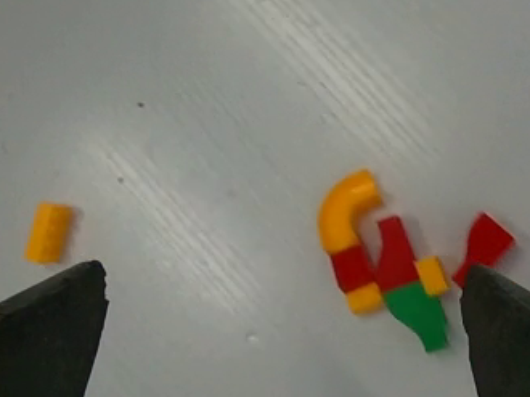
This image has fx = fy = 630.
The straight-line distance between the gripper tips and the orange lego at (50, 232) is 22 centimeters.
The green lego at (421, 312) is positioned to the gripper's right.
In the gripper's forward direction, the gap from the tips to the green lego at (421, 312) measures 6 centimeters.
